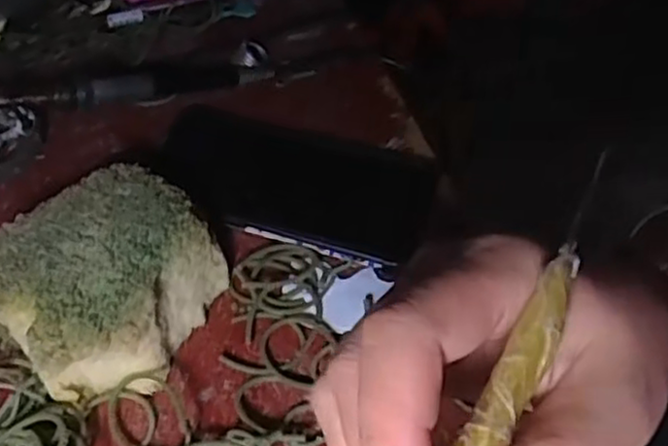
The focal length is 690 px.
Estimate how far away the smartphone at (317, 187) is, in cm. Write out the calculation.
Edges: (162, 152), (429, 216)
True size across the view ≈ 15.6 cm
Size in pixels = √((429 - 162)² + (216 - 152)²) = 275 px
Depth = focal length × true size / size in pixels = 690 × 15.6 / 275 = 39.1 cm
